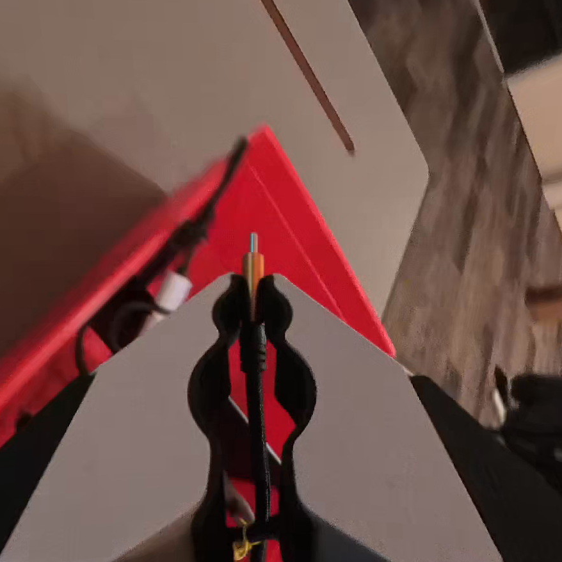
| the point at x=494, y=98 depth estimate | 3.73 m |
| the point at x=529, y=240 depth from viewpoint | 3.88 m |
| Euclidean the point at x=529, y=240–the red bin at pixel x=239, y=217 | 3.94 m |
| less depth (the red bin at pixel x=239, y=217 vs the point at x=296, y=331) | the point at x=296, y=331 |
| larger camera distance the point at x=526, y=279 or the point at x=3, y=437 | the point at x=526, y=279 |
